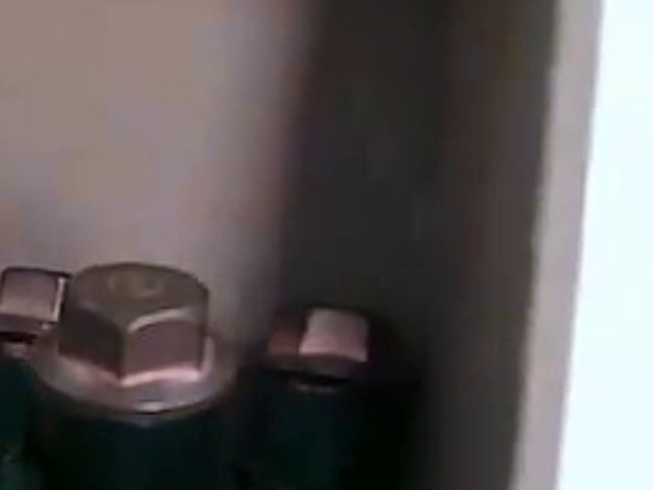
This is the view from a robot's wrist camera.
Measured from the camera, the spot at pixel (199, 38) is 17.0 centimeters away.
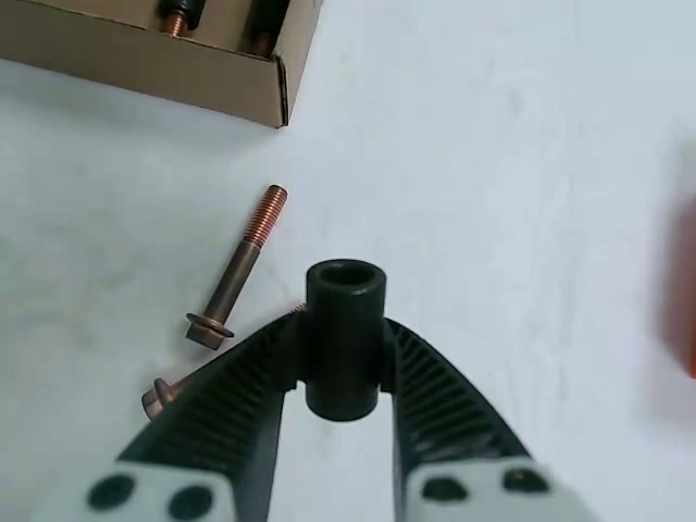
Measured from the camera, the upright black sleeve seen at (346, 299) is 11.7 centimeters away.
